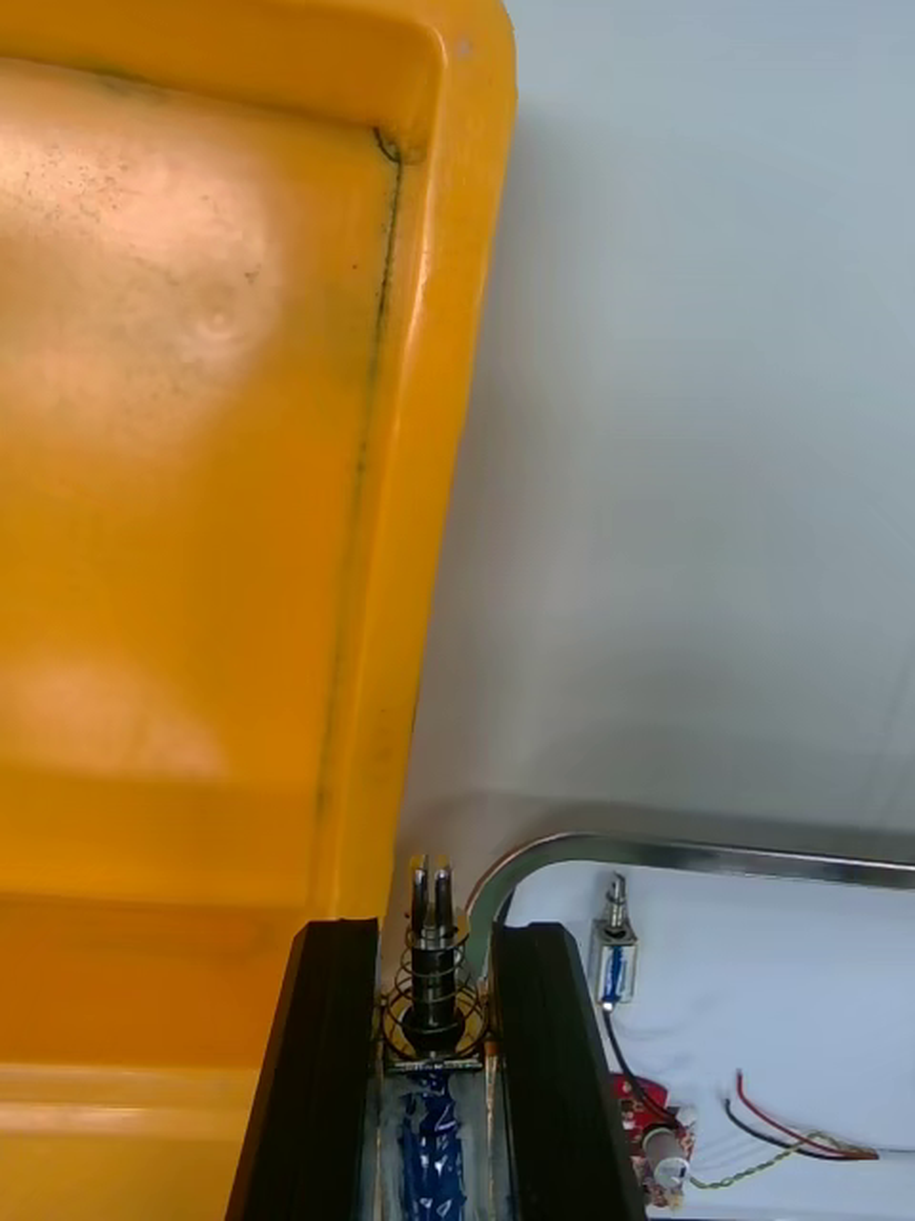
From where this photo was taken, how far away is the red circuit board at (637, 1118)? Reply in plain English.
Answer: Its depth is about 33.2 centimeters.
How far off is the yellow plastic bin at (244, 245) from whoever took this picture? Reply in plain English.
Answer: The yellow plastic bin at (244, 245) sits about 21.7 centimeters away.
